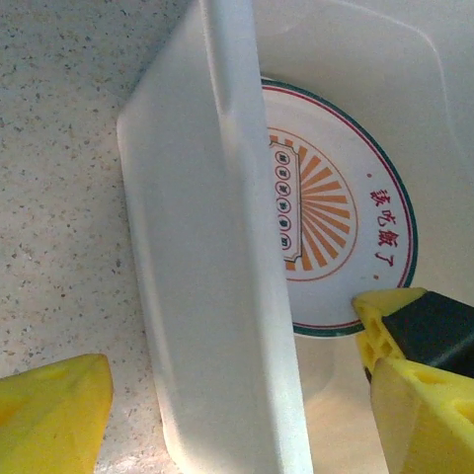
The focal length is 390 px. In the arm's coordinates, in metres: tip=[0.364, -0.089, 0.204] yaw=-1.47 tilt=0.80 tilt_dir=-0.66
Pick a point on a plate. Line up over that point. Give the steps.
Plate: pixel (348, 229)
Going straight down, the gripper lands at: (74, 307)
Error right in the image ≈ 0.145 m
Error up in the image ≈ 0.051 m
Image right, in the arm's axes = (cos(yaw), sin(yaw)) = (cos(-1.47), sin(-1.47)) = (0.101, -0.995)
Image up, in the arm's axes = (-sin(yaw), cos(yaw)) = (0.995, 0.101)
Move = error right × image right + error up × image up = 0.145 × (0.101, -0.995) + 0.051 × (0.995, 0.101) = (0.065, -0.139) m
New position = tip + move = (0.364, -0.089) + (0.065, -0.139) = (0.429, -0.228) m
Length of the move = √(0.065² + (-0.139)²) = 0.153 m
Already lined up (within 0.02 m)? 0.153 ≥ 0.02, so no
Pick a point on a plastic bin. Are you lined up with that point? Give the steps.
Plastic bin: pixel (437, 76)
Going straight down, the gripper lands at: (74, 307)
Error right in the image ≈ 0.203 m
Error up in the image ≈ 0.156 m
Image right, in the arm's axes = (cos(yaw), sin(yaw)) = (cos(-1.47), sin(-1.47)) = (0.101, -0.995)
Image up, in the arm's axes = (-sin(yaw), cos(yaw)) = (0.995, 0.101)
Move = error right × image right + error up × image up = 0.203 × (0.101, -0.995) + 0.156 × (0.995, 0.101) = (0.176, -0.186) m
New position = tip + move = (0.364, -0.089) + (0.176, -0.186) = (0.540, -0.275) m
Length of the move = √(0.176² + (-0.186)²) = 0.256 m
Lined up (within 0.02 m)? 0.256 ≥ 0.02, so no
